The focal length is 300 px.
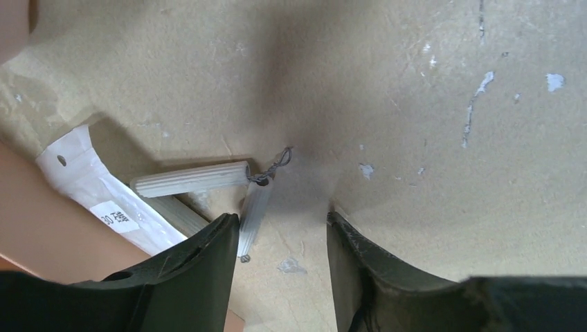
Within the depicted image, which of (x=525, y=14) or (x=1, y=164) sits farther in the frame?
(x=1, y=164)

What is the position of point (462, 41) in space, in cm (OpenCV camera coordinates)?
(5.3, -4.1, 9.5)

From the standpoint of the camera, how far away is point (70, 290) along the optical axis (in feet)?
0.13

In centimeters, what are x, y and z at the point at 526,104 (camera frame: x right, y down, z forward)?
(8.1, -2.3, 10.5)

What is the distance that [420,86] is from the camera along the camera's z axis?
0.11m

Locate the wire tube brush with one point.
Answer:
(190, 178)

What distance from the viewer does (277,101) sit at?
11.7 cm

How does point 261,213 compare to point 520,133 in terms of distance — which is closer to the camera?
point 520,133

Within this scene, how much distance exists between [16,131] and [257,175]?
119 mm

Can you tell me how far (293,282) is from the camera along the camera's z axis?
0.631ft

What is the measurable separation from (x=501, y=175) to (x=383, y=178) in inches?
1.90

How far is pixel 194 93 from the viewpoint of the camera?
4.68 inches

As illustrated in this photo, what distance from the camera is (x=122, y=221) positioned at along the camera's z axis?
0.16 meters

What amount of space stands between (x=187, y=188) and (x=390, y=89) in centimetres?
10.1

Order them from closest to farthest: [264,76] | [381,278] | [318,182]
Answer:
[381,278] < [264,76] < [318,182]

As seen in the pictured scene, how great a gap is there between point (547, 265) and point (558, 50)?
0.383ft

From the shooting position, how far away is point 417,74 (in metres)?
0.10

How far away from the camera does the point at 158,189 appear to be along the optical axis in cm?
14.4
